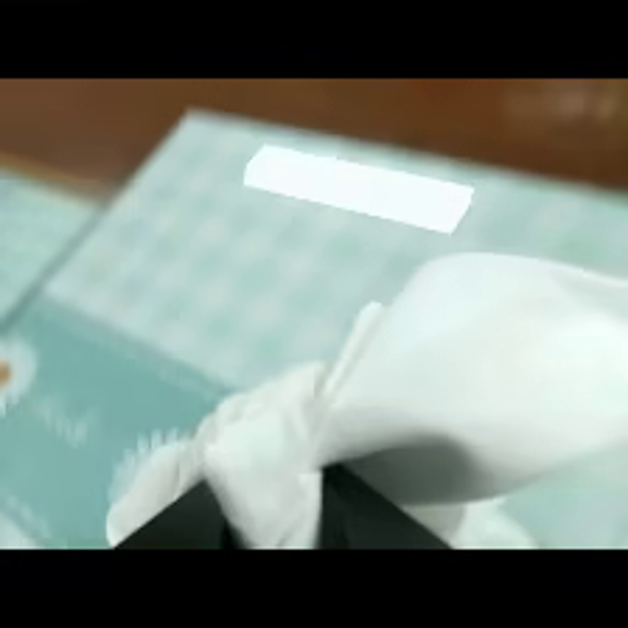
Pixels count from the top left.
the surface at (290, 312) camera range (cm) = 69
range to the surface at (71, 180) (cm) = 96
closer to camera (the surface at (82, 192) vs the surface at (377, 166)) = surface at (377, 166)
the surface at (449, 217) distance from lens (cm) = 68
